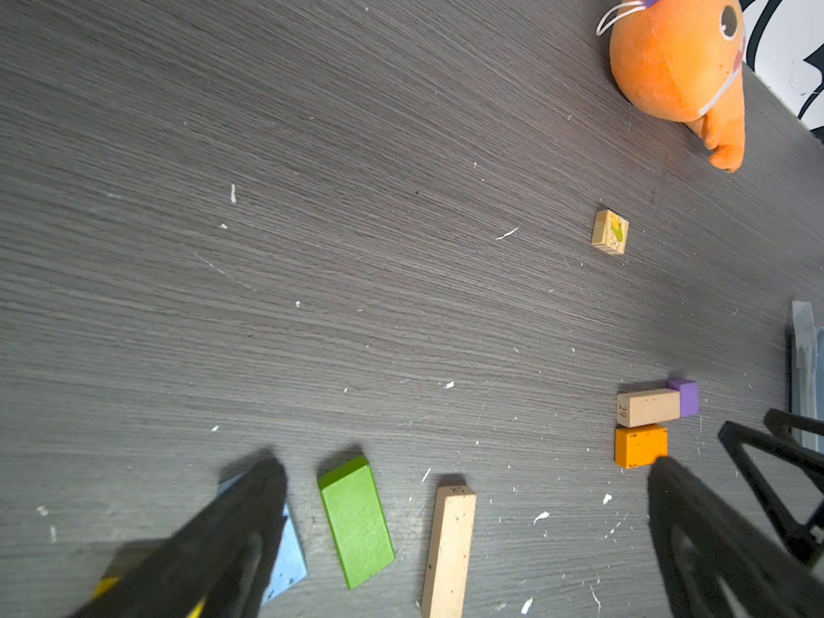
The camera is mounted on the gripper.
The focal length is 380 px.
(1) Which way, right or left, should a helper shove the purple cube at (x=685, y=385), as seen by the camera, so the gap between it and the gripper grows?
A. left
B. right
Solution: B
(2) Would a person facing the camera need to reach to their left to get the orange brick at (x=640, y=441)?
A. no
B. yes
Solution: B
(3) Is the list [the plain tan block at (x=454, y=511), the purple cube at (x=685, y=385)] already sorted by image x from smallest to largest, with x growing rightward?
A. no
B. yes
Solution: B
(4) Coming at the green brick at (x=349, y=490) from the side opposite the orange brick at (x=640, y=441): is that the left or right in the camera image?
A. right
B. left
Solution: B
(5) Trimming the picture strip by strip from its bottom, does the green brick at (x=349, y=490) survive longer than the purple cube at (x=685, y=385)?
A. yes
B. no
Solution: B
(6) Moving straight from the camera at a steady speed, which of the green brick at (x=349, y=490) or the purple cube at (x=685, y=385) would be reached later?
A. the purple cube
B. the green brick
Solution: A
